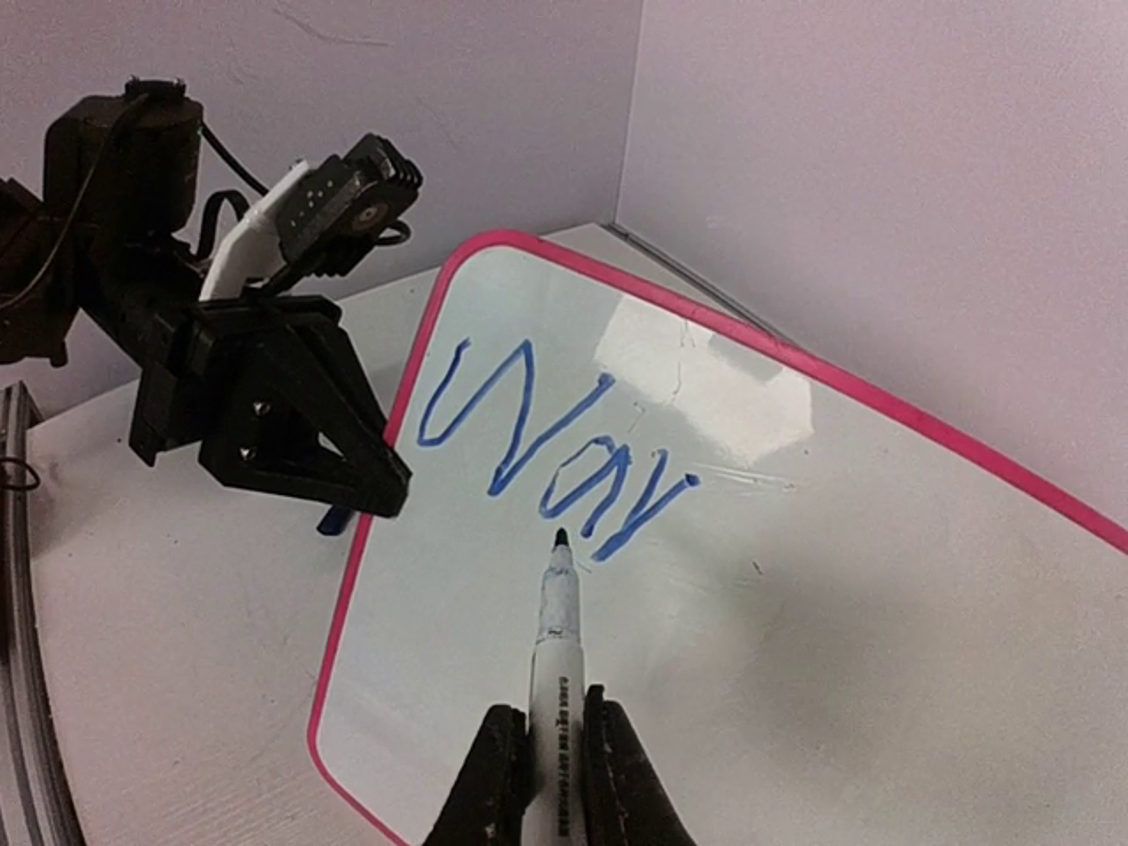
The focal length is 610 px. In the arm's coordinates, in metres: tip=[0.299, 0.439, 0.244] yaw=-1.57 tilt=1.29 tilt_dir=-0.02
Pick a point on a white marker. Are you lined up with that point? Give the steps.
White marker: pixel (554, 818)
Spot straight below the gripper: (564, 726)
Gap right in the picture: about -0.003 m
Gap up in the picture: about -0.019 m
Picture right, in the arm's axes = (cos(yaw), sin(yaw)) = (cos(-1.57), sin(-1.57)) = (0.001, -1.000)
Picture up, in the arm's axes = (-sin(yaw), cos(yaw)) = (1.000, 0.001)
Move = gap right * picture right + gap up * picture up = -0.003 * (0.001, -1.000) + (-0.019) * (1.000, 0.001) = (-0.019, 0.003) m
New position = tip + move = (0.299, 0.439) + (-0.019, 0.003) = (0.280, 0.442) m
Length of the move = sqrt((-0.019)^2 + 0.003^2) = 0.019 m
Lined up (within 0.02 m)? 0.019 < 0.02, so yes
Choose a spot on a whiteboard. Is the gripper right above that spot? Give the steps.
Whiteboard: pixel (855, 626)
Spot straight below the gripper: (564, 726)
Gap right in the picture: about 0.086 m
Gap up in the picture: about 0.037 m
Picture right, in the arm's axes = (cos(yaw), sin(yaw)) = (cos(-1.57), sin(-1.57)) = (0.001, -1.000)
Picture up, in the arm's axes = (-sin(yaw), cos(yaw)) = (1.000, 0.001)
Move = gap right * picture right + gap up * picture up = 0.086 * (0.001, -1.000) + 0.037 * (1.000, 0.001) = (0.037, -0.086) m
New position = tip + move = (0.299, 0.439) + (0.037, -0.086) = (0.336, 0.353) m
Length of the move = sqrt(0.037^2 + (-0.086)^2) = 0.094 m
Lined up (within 0.02 m)? 0.094 >= 0.02, so no
